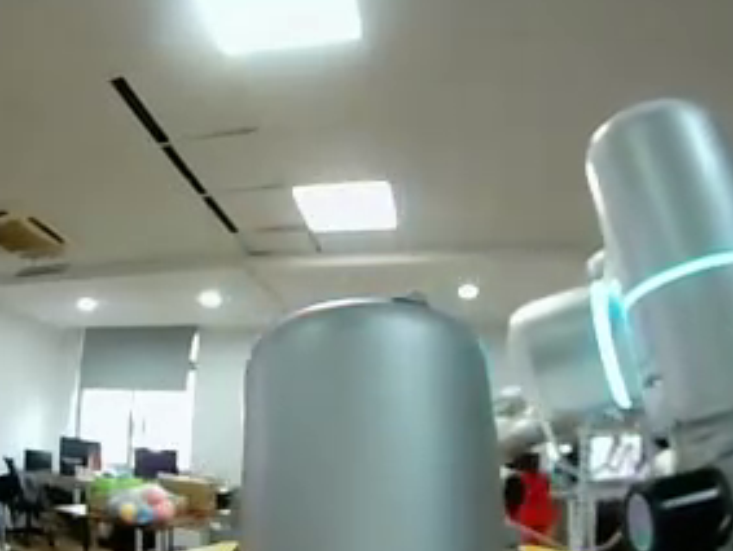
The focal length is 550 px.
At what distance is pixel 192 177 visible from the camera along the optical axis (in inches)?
124.86

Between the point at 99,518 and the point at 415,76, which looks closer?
the point at 99,518

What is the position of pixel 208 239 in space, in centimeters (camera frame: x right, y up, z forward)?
(-118.9, 28.2, 401.8)

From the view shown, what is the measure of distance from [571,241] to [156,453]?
13.908 ft

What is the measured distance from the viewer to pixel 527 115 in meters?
2.659

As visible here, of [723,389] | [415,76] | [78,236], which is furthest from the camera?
[78,236]

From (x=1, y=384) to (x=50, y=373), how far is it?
75.0cm

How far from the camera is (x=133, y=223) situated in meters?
3.711

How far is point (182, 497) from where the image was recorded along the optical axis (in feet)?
7.482

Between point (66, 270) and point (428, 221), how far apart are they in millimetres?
3161

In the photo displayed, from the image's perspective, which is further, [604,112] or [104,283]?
[104,283]

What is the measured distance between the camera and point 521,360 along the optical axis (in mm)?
435

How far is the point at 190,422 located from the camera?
5.028 metres

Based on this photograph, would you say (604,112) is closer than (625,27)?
No

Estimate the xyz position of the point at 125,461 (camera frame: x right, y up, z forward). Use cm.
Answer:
(-245.8, -184.2, 494.5)

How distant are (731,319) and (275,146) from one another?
2.891 metres

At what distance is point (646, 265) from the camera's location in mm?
263

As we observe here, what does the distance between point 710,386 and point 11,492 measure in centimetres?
509.6

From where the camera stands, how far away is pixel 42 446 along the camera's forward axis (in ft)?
16.375

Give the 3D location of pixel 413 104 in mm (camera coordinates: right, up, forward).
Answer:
(224, 849, 2622)

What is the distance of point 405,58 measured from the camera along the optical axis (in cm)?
230.2

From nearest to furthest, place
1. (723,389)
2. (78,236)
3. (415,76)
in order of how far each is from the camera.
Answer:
(723,389) < (415,76) < (78,236)

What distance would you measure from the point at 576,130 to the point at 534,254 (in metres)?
1.537
